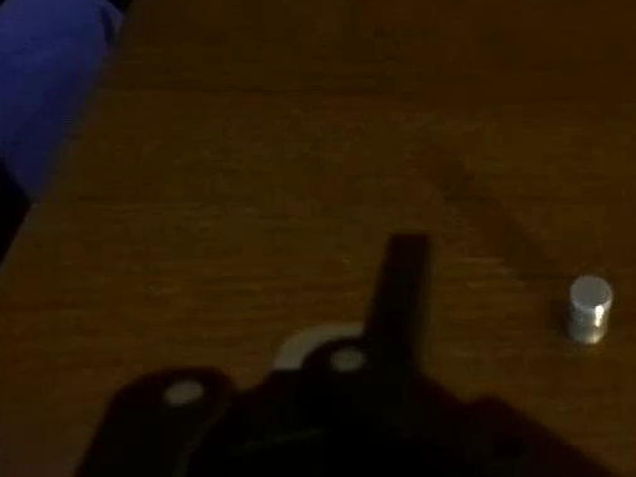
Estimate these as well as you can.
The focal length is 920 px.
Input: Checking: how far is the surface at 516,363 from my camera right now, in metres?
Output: That's 0.250 metres.
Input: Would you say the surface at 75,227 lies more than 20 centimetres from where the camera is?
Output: yes
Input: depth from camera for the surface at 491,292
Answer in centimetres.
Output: I'd estimate 26.5 centimetres.
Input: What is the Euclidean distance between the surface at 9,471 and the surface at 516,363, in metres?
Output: ~0.130 metres
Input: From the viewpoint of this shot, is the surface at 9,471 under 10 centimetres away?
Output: no
